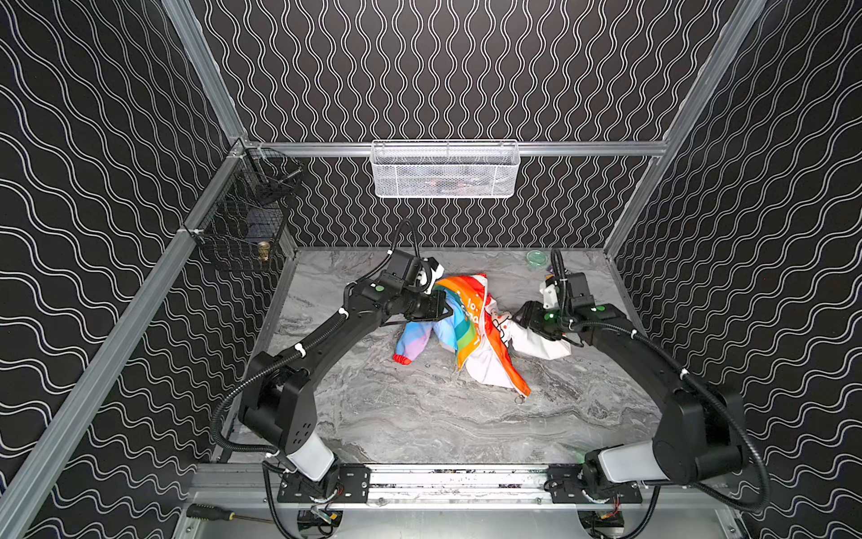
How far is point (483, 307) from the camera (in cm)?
98.3
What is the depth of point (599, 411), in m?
0.863
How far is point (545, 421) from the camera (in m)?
0.847
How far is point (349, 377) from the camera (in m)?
0.925
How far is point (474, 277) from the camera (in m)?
1.028
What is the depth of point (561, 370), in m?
0.933
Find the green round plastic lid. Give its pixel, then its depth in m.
(535, 257), 1.182 m
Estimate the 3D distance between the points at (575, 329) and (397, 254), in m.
0.372
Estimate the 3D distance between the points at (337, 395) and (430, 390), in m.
0.248
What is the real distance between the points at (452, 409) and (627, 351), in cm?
47.1
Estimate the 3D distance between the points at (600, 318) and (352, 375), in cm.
64.5
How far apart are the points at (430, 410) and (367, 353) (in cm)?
24.5
